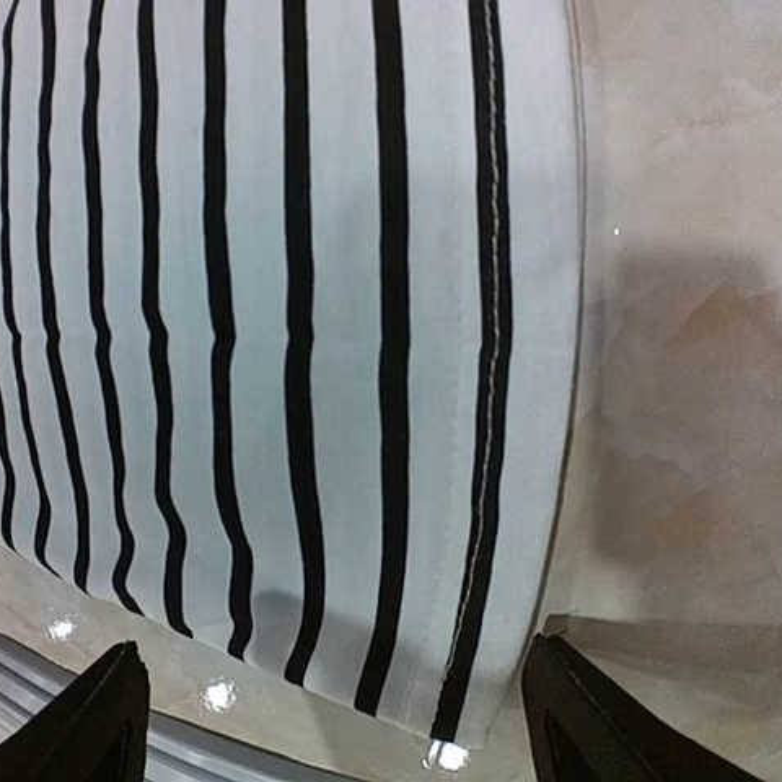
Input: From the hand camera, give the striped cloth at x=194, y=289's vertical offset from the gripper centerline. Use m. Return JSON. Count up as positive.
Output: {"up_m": 0.058}
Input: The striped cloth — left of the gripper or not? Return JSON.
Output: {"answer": true}
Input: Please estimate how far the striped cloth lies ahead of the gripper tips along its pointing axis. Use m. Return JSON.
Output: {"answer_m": 0.049}
